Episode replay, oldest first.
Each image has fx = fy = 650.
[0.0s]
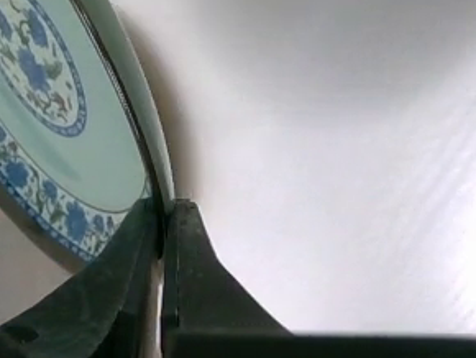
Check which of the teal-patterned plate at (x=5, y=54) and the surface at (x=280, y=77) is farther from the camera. The surface at (x=280, y=77) is the farther one.
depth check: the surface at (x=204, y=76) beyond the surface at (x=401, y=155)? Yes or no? yes
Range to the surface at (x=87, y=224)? 197 millimetres or so.
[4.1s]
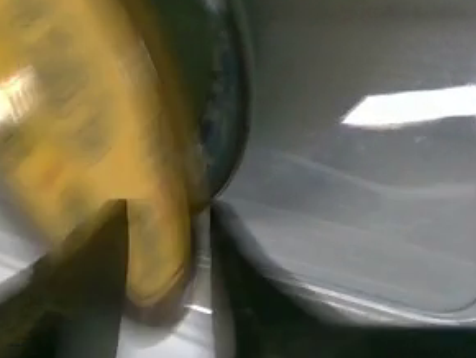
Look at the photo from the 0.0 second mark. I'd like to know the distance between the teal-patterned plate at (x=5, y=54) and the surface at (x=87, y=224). It comes to 57 millimetres.
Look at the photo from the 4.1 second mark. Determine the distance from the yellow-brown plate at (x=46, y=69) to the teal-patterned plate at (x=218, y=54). Somewhere around 50 millimetres.
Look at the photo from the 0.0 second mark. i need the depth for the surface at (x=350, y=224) It's roughly 257 millimetres from the lens.
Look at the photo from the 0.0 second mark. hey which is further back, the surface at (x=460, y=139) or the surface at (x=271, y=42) I think the surface at (x=271, y=42).
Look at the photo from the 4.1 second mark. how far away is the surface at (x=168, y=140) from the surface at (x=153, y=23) Around 30 millimetres.
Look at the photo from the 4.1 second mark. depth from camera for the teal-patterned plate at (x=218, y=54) Its depth is about 165 millimetres.
